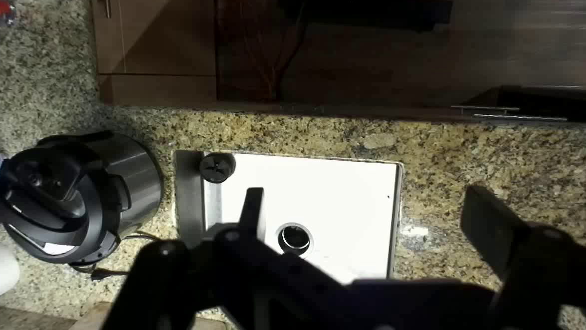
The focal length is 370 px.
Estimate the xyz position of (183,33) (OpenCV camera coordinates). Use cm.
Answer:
(-37.1, -44.7, 124.8)

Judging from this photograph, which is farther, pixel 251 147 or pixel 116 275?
pixel 116 275

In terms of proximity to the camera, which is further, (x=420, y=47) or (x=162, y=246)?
(x=420, y=47)

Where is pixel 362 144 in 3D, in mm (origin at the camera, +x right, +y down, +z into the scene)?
(142, -42, 739)

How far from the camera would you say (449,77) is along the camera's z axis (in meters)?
1.478

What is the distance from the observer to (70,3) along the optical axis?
0.833 m

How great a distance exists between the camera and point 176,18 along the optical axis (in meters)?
1.210

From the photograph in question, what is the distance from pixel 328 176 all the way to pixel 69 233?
0.572 m

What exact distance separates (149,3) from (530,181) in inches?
41.76

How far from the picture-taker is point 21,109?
92.6 cm

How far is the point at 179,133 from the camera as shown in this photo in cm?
84.0

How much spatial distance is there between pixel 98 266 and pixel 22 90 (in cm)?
48.1

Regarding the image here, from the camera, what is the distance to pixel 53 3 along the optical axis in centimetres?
84.1

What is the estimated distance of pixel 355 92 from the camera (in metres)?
1.576

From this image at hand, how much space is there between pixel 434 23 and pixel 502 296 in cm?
156.6

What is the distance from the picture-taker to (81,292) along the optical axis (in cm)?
103.4

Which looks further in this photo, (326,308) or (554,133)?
(554,133)

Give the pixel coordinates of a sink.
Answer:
(394, 211)
